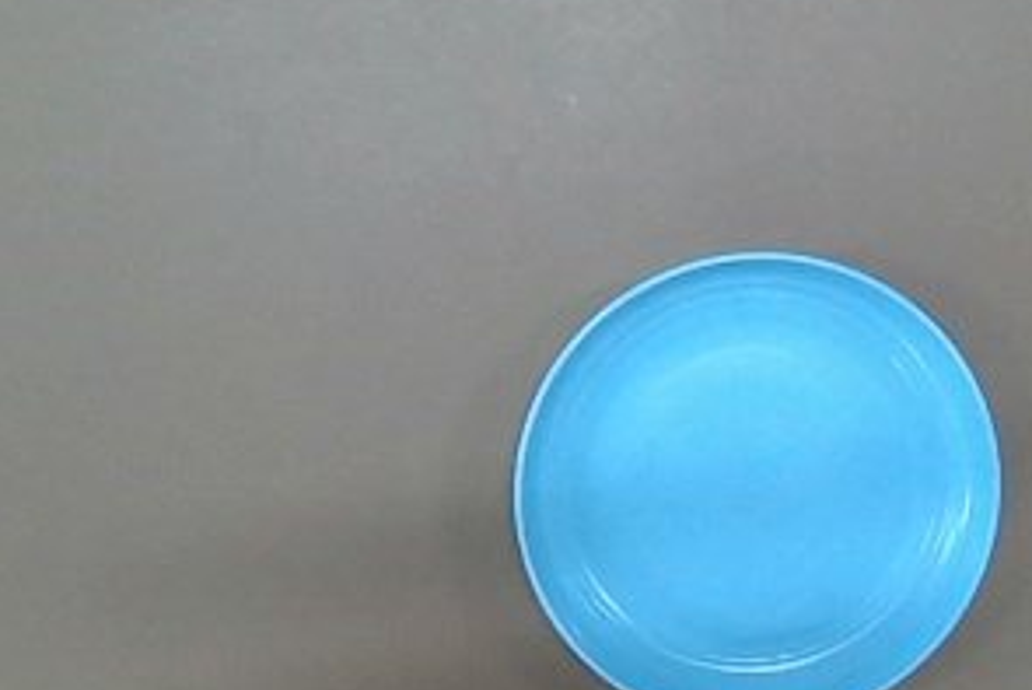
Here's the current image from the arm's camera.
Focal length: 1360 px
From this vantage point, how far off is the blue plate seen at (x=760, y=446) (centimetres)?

about 56.6cm

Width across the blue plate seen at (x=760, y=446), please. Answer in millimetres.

about 196mm

